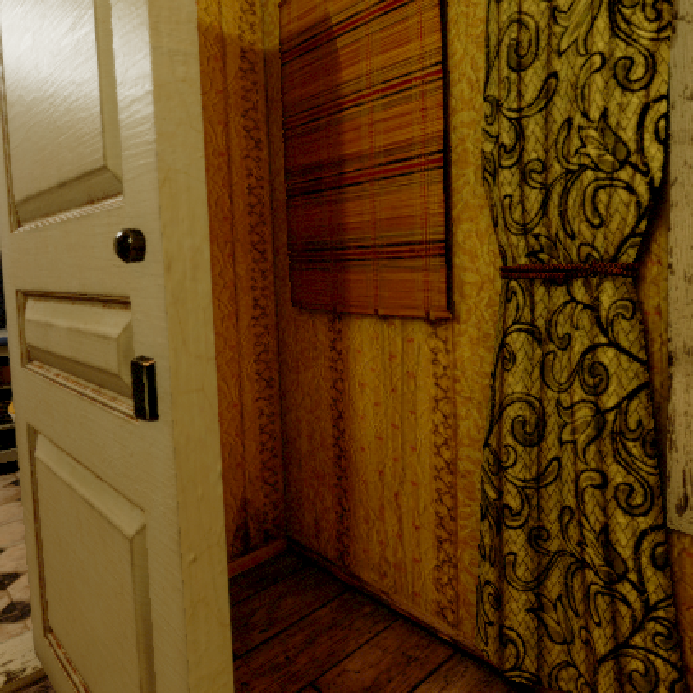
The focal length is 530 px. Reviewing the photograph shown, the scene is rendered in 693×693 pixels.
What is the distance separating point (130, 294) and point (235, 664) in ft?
4.27

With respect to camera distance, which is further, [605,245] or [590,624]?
[590,624]

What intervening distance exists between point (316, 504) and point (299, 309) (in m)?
0.76

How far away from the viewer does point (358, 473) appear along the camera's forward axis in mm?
1901

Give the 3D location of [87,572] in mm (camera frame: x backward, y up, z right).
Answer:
(-1280, -485, -551)

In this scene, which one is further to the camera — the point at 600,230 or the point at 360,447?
the point at 360,447

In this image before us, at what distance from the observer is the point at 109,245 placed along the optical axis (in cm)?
97

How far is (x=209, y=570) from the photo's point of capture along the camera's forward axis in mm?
904

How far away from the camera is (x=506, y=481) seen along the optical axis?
1257 millimetres

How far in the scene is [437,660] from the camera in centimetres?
162

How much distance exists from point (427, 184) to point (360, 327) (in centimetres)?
55

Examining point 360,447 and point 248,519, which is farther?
point 248,519

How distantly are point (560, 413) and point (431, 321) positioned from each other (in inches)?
20.2

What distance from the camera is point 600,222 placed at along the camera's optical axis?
1001 mm

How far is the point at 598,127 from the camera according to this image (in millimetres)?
960

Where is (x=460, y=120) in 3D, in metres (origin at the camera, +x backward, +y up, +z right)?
(-1.37, 0.62, 0.32)

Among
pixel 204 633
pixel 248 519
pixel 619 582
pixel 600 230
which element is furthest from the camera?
pixel 248 519

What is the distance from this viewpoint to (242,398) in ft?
6.94

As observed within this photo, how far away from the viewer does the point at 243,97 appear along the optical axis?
1.98 m

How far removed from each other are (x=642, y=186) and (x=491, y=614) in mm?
1105

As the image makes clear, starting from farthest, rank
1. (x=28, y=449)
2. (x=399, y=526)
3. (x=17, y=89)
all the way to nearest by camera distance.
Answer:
1. (x=399, y=526)
2. (x=28, y=449)
3. (x=17, y=89)

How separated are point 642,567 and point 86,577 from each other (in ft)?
3.94

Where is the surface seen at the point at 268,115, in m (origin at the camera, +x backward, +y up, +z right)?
(-2.05, 0.91, -0.30)
